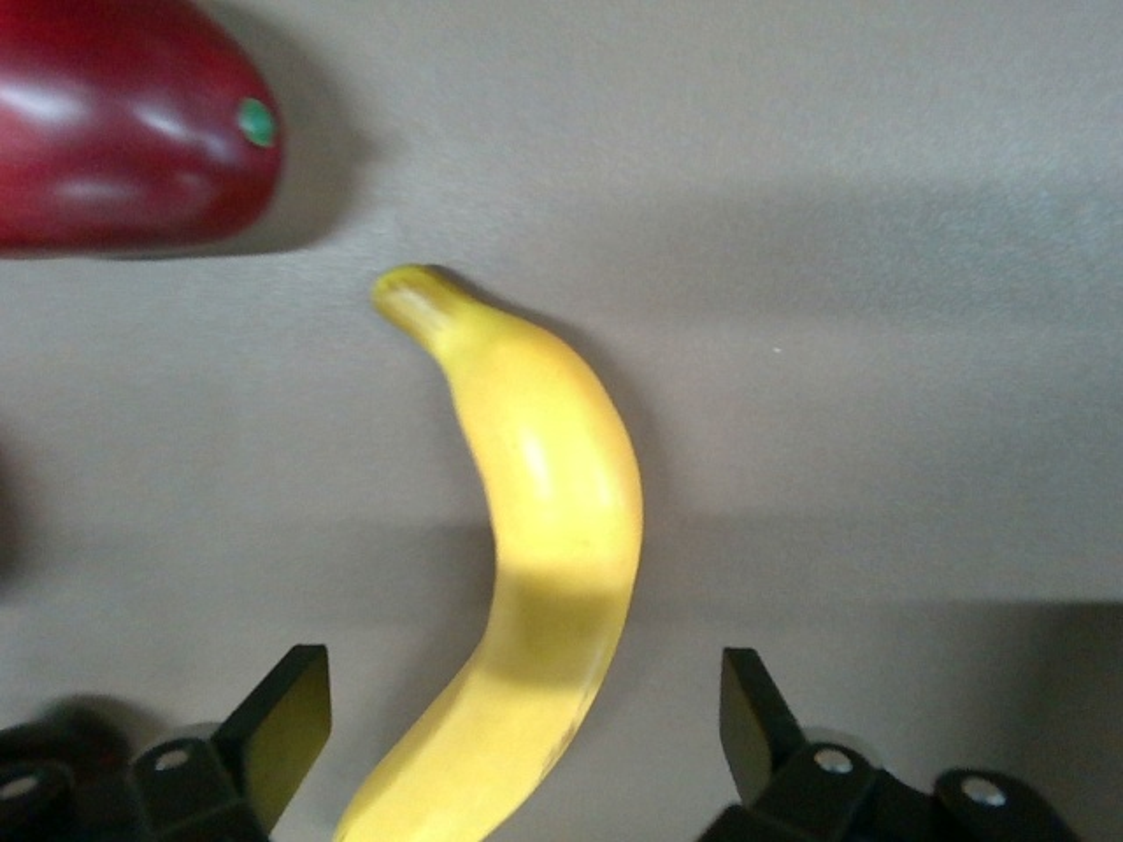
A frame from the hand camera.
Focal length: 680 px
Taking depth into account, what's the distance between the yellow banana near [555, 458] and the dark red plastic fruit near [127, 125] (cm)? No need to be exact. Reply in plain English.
Roughly 11 centimeters in a straight line.
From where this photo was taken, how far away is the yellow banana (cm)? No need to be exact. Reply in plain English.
16 centimeters, roughly.
